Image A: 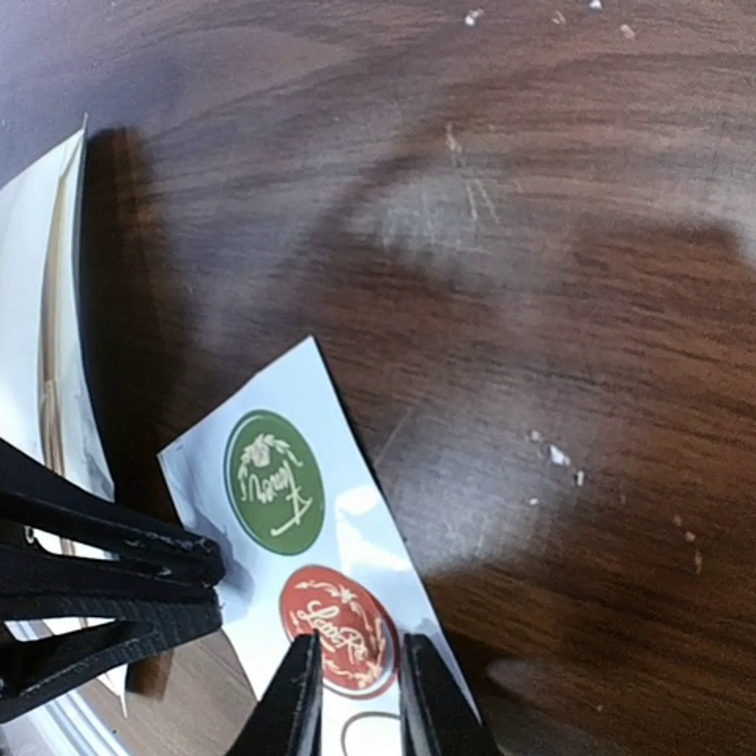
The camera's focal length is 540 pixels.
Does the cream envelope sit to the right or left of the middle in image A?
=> left
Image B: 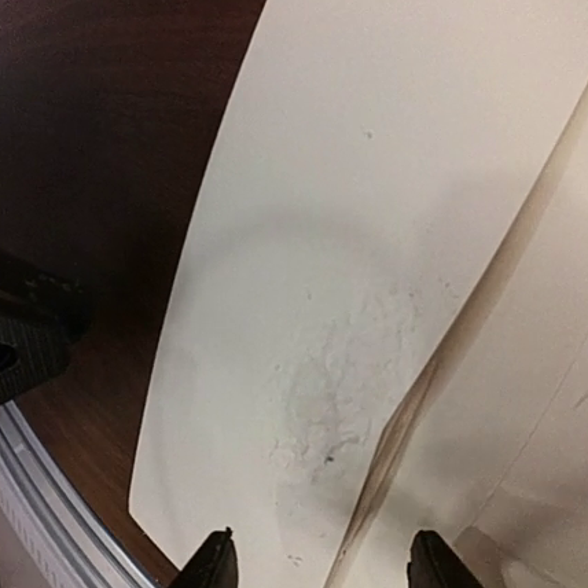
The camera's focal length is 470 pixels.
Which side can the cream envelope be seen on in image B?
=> right
